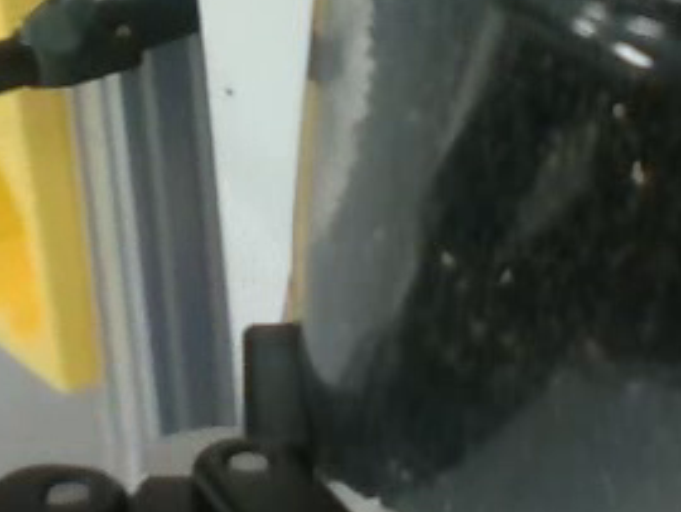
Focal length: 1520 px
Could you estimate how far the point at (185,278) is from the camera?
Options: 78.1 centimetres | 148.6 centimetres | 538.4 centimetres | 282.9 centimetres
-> 78.1 centimetres
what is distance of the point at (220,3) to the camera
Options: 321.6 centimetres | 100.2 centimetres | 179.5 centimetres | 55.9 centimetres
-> 55.9 centimetres
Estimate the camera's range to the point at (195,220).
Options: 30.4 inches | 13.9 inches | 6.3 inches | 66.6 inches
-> 30.4 inches
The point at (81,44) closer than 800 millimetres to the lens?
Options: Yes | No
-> Yes
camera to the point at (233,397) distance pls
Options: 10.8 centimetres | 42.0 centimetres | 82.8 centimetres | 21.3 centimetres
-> 82.8 centimetres
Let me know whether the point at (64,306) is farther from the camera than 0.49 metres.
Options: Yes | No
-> Yes
